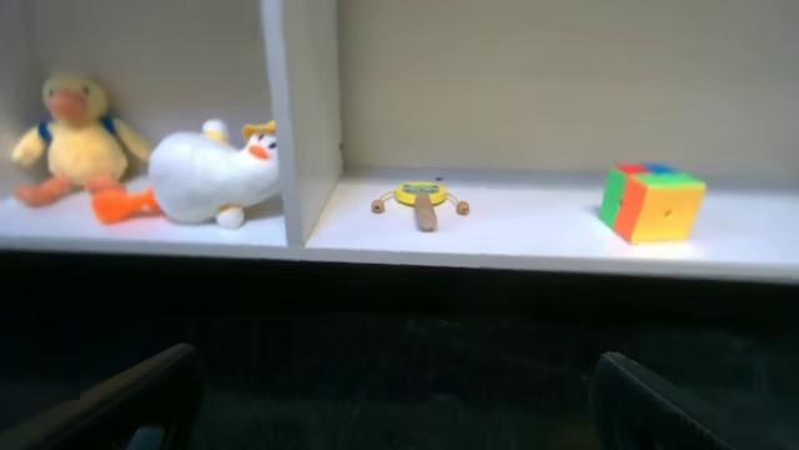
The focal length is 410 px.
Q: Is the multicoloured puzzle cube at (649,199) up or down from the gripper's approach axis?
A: It's down.
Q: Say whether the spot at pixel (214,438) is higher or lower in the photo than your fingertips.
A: In the photo, the spot at pixel (214,438) appears lower than the fingertips.
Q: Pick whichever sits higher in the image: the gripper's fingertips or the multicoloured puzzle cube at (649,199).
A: In the image, the multicoloured puzzle cube at (649,199) appears higher than the gripper's fingertips.
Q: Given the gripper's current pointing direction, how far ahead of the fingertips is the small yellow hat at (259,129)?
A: Still 26.4 cm.
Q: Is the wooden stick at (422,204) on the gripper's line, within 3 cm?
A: No
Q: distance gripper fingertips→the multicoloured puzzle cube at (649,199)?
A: Something like 29.3 cm.
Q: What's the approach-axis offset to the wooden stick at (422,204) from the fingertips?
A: 26.5 cm ahead.
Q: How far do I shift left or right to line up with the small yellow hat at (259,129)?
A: About 12.1 cm to the left, I think.
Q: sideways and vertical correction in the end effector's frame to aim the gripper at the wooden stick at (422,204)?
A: Move the gripper 1.8 cm to the right and 8.3 cm down.
